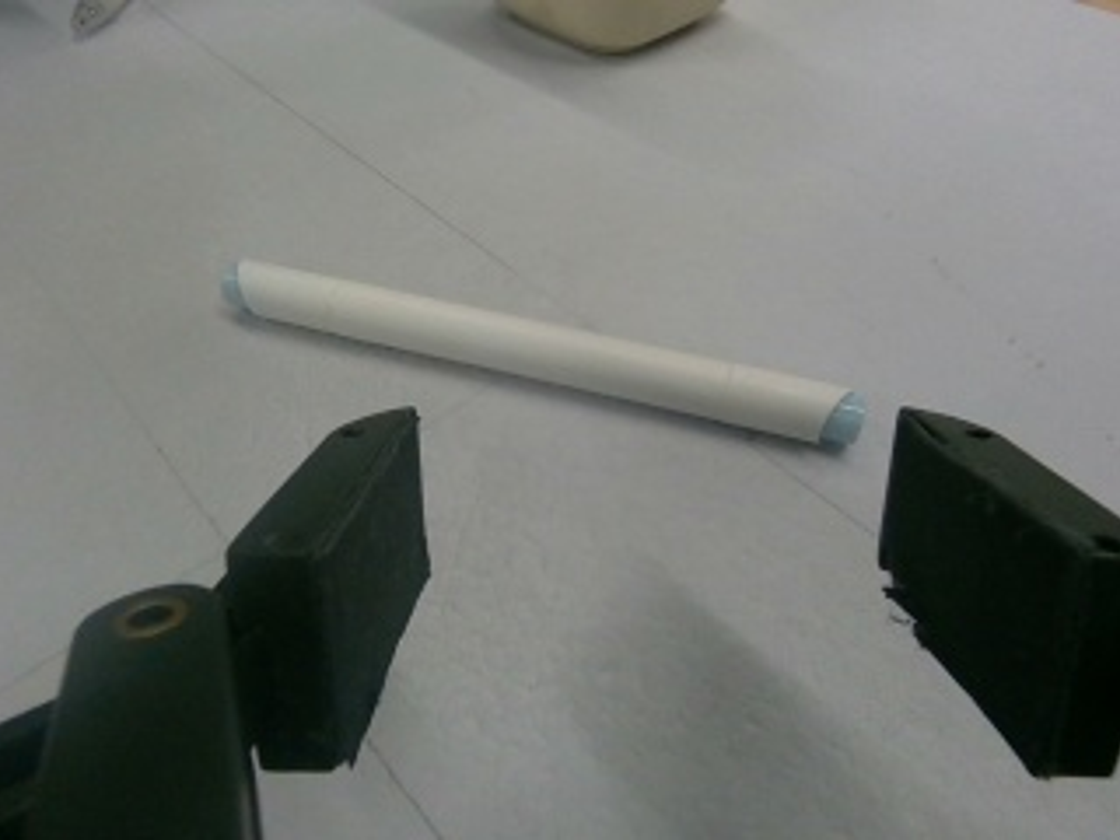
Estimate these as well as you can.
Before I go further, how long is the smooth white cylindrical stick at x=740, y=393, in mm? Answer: 146 mm.
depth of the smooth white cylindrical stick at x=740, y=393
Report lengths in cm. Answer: 16 cm.
